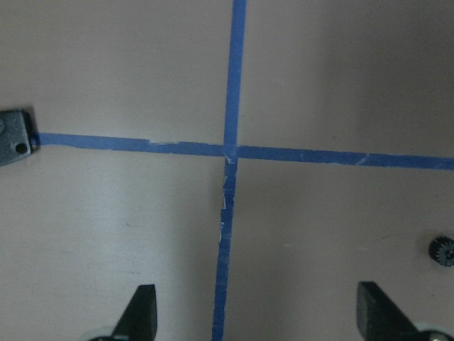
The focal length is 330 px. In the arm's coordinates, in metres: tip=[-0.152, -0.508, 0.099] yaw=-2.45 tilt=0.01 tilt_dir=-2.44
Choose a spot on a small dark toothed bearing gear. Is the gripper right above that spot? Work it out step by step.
Small dark toothed bearing gear: at (442, 245)
Going straight down, the gripper lands at: (243, 228)
Gap right in the picture ≈ 0.159 m
Gap up in the picture ≈ -0.016 m
Picture right, in the arm's axes = (cos(yaw), sin(yaw)) = (cos(-2.45), sin(-2.45)) = (-0.770, -0.638)
Picture up, in the arm's axes = (-sin(yaw), cos(yaw)) = (0.638, -0.770)
Move = gap right × picture right + gap up × picture up = 0.159 × (-0.770, -0.638) + (-0.016) × (0.638, -0.770) = (-0.133, -0.089) m
Target = tip + move = (-0.152, -0.508) + (-0.133, -0.089) = (-0.285, -0.597) m
Length of the move = √((-0.133)² + (-0.089)²) = 0.160 m
Lined up (within 0.02 m)? 0.160 ≥ 0.02, so no
